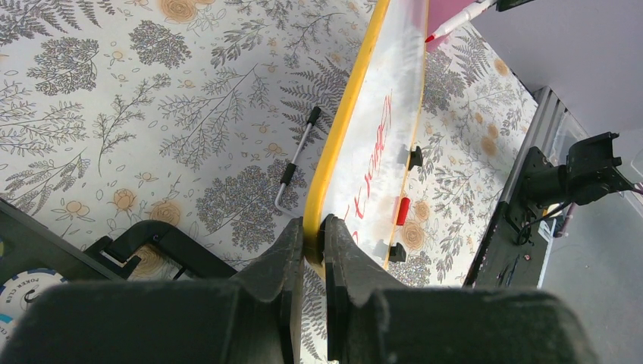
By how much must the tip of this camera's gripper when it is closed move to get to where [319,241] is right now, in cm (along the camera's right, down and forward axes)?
(0.1, 0.3, -2.2)

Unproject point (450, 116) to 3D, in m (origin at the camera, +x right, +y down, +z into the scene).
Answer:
(0.220, -0.119, 0.560)

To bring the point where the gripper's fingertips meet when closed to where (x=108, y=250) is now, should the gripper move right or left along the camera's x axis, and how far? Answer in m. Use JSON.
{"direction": "left", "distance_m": 0.165}

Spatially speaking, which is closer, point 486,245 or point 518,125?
point 486,245

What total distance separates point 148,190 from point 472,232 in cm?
44.8

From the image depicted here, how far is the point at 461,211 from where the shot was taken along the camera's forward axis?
0.51m

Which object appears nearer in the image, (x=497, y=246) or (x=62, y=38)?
(x=62, y=38)

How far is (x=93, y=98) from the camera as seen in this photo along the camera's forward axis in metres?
0.32

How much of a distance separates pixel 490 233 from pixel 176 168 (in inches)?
18.43

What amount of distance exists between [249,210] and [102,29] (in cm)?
24.4

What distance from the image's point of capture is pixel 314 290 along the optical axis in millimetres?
360

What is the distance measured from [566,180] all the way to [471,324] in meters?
0.62

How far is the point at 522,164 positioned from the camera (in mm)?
603

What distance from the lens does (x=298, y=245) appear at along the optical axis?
104 mm

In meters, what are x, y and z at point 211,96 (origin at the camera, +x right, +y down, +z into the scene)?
(-0.128, -0.102, 0.372)

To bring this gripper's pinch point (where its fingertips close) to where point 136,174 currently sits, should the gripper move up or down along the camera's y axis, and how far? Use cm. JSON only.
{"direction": "up", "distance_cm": 2.9}

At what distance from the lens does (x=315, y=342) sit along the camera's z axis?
0.35 metres

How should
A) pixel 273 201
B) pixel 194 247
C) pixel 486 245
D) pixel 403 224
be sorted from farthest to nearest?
1. pixel 486 245
2. pixel 403 224
3. pixel 273 201
4. pixel 194 247

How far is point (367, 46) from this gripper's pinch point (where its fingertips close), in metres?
0.10

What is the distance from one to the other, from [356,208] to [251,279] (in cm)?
12.6

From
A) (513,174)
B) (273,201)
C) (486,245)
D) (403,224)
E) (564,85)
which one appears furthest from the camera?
(564,85)

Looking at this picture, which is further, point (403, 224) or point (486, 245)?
point (486, 245)

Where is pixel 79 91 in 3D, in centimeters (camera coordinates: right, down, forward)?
(-23.6, -9.1, 31.2)

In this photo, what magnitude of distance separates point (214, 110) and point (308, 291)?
9.02 inches

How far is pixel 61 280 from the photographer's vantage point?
0.23m

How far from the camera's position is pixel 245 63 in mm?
405

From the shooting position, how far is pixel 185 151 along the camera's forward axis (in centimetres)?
34.2
